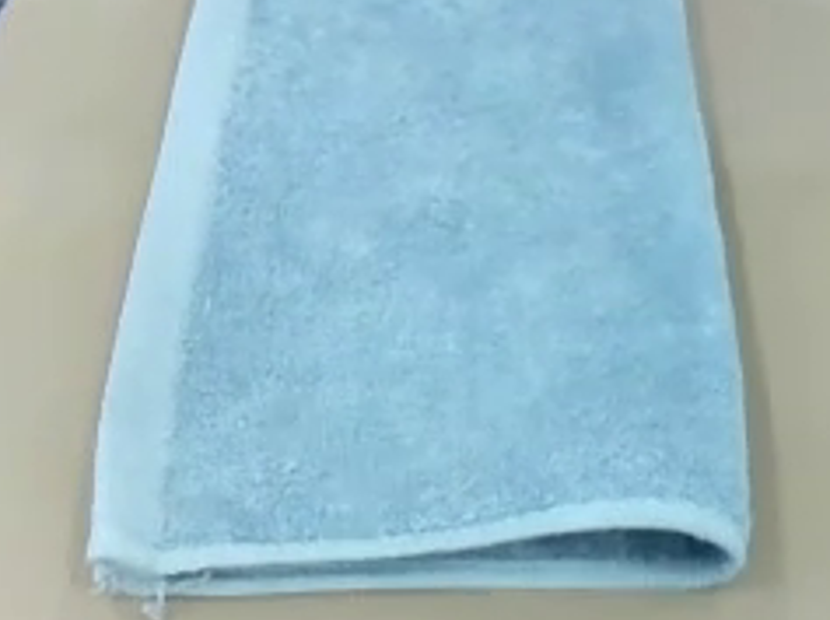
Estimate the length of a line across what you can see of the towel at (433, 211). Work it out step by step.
Real size: about 17.9 cm
Opposite edges: (145, 217), (712, 206)
Size in the image = sqrt((712 - 145)^2 + (217 - 206)^2) = 567 px
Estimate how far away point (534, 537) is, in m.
0.319
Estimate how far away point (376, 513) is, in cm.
32.4
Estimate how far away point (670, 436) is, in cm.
34.8
